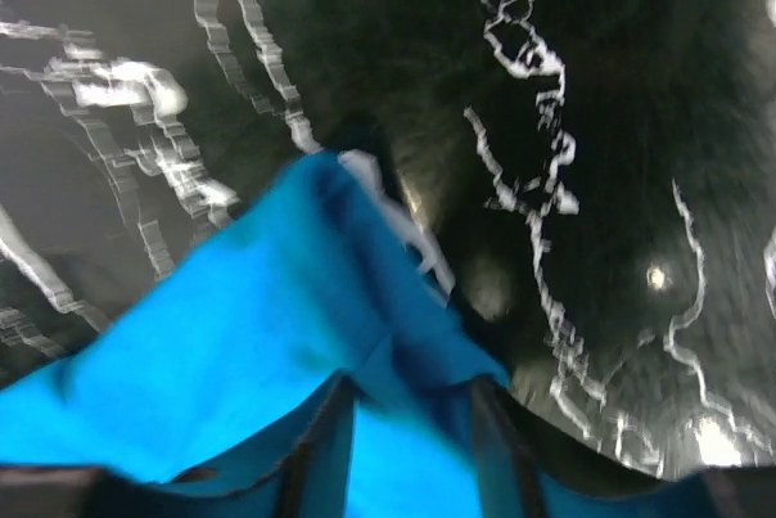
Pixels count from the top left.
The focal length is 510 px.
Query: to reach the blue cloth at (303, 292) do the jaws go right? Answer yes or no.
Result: no
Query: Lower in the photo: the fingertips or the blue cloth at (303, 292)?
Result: the fingertips
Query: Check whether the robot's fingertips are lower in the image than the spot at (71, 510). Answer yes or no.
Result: no
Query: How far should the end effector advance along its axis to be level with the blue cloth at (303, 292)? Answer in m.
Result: 0.009m
